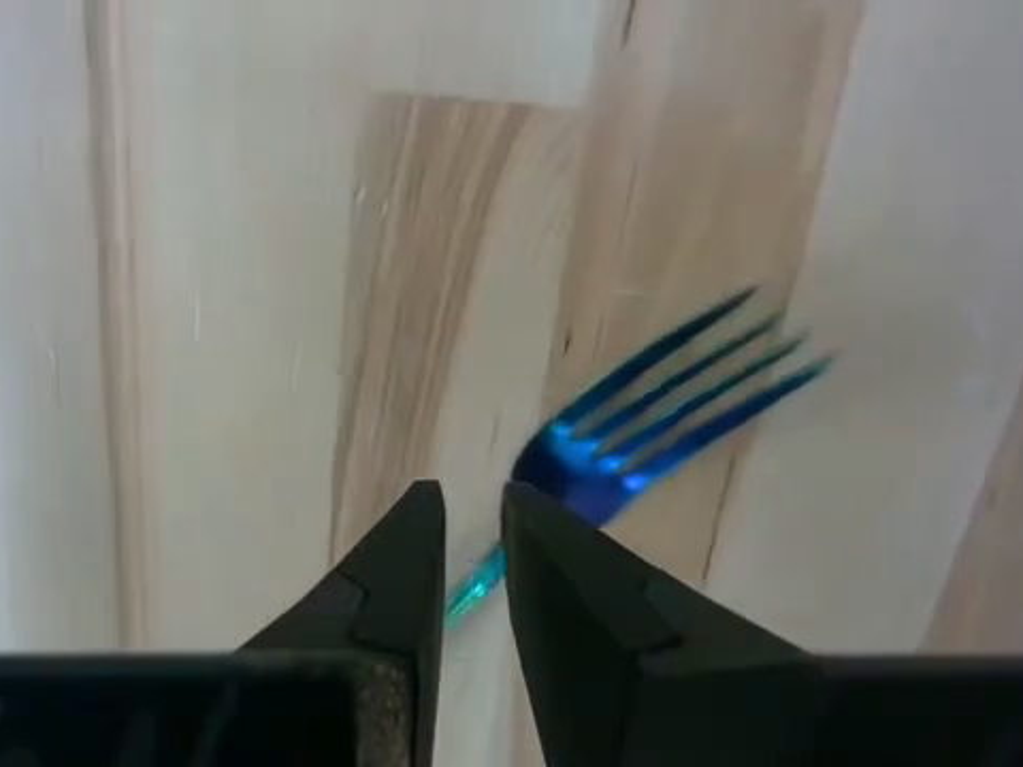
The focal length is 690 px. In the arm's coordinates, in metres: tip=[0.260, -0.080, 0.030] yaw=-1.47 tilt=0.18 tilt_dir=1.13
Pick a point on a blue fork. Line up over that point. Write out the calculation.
Blue fork: pixel (659, 405)
Going straight down, the gripper lands at: (488, 430)
Offset right in the picture ~ 0.035 m
Offset up in the picture ~ 0.008 m
Picture right, in the arm's axes = (cos(yaw), sin(yaw)) = (cos(-1.47), sin(-1.47)) = (0.101, -0.995)
Picture up, in the arm's axes = (-sin(yaw), cos(yaw)) = (0.995, 0.101)
Move = offset right * picture right + offset up * picture up = 0.035 * (0.101, -0.995) + 0.008 * (0.995, 0.101) = (0.011, -0.034) m
New position = tip + move = (0.260, -0.080) + (0.011, -0.034) = (0.271, -0.114) m
Length of the move = sqrt(0.011**2 + (-0.034)**2) = 0.036 m
Lined up before the move (within 0.02 m)? 0.036 >= 0.02, so no
